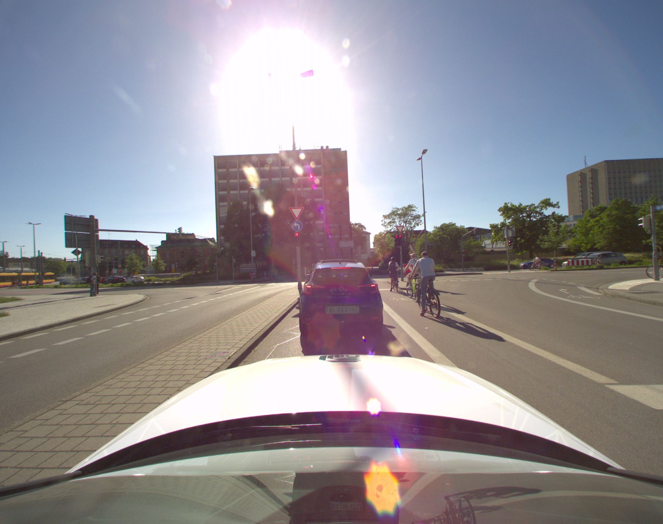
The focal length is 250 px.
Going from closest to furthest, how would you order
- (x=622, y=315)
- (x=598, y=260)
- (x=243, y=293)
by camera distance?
1. (x=622, y=315)
2. (x=243, y=293)
3. (x=598, y=260)

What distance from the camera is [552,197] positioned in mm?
43610

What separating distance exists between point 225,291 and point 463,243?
37.1 m

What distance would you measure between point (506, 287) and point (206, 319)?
1359cm

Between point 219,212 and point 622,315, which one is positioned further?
point 219,212

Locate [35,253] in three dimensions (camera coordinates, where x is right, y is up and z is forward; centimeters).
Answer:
(-7002, 159, 5771)

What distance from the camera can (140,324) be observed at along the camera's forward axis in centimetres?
721

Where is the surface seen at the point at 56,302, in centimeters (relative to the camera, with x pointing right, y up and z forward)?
(-1744, -255, 1546)

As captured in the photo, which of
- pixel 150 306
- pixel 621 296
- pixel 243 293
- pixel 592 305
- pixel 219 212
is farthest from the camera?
pixel 219 212

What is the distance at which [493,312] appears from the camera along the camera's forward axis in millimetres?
7241

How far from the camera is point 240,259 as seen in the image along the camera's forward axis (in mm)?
47504

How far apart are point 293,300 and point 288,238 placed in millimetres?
43834

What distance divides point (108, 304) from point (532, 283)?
72.2ft

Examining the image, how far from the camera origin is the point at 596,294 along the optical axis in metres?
9.70

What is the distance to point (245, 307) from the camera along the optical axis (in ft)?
29.3

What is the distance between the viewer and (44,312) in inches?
430

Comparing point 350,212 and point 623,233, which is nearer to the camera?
point 623,233

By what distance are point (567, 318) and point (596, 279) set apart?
36.1 ft

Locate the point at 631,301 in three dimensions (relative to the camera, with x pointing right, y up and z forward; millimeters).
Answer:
(9866, -1340, 8282)

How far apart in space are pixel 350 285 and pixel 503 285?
39.8ft

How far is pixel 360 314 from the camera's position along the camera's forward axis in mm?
4880

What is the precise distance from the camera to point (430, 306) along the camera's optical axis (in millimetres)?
7090
